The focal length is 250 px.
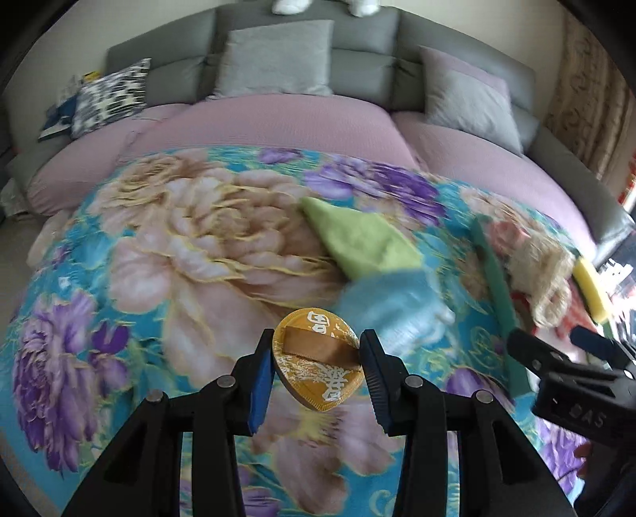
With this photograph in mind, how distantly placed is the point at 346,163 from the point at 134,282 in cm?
32.7

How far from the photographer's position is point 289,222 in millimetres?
257

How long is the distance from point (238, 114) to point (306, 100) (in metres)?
0.202

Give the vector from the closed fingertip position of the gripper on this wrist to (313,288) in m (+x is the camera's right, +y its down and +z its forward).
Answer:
(-0.003, -0.022, 0.079)

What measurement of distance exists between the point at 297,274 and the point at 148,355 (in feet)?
0.495

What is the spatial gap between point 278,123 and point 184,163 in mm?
227

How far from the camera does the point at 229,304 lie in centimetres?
19.7

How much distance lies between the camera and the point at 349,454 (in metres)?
0.133

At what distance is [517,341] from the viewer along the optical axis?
10.9 cm

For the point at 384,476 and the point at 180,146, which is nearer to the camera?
the point at 384,476

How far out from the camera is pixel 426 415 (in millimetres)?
57

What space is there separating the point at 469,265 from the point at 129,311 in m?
0.360

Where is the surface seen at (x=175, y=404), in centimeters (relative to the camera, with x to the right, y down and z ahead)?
(-4.9, 4.5, 6.5)

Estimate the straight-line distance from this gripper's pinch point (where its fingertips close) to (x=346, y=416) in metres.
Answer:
0.073

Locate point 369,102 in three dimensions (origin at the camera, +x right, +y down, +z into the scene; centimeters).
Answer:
(19.7, -63.7, 72.9)

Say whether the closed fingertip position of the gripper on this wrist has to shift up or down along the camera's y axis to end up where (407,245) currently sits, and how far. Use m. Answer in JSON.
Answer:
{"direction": "up", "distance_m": 0.062}

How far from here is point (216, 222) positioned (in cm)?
24.7

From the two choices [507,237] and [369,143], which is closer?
[507,237]

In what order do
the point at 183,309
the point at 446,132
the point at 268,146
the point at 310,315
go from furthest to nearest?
the point at 446,132
the point at 268,146
the point at 183,309
the point at 310,315

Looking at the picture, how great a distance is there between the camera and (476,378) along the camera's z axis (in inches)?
6.64

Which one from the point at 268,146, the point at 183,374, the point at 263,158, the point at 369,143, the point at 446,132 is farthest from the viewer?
the point at 446,132

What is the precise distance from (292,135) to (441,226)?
32.0 cm

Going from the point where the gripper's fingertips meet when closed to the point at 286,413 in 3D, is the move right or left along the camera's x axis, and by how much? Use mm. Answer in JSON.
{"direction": "left", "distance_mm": 21}

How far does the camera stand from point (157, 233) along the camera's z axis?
0.230 metres

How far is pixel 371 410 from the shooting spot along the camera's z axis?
0.154 m

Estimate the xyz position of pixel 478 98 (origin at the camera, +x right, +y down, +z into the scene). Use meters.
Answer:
(0.539, -0.586, 0.518)
